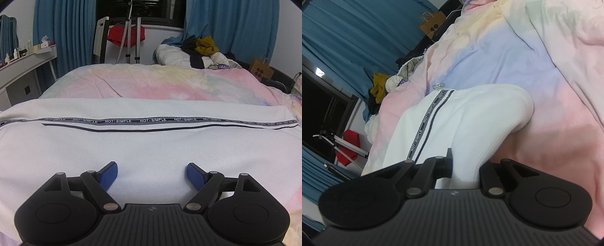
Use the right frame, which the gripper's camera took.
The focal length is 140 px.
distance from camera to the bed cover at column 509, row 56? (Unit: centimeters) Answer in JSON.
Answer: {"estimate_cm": 20.2}
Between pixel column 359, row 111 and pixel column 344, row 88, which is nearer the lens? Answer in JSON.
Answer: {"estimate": "pixel column 344, row 88"}
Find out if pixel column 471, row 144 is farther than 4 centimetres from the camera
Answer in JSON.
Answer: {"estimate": true}
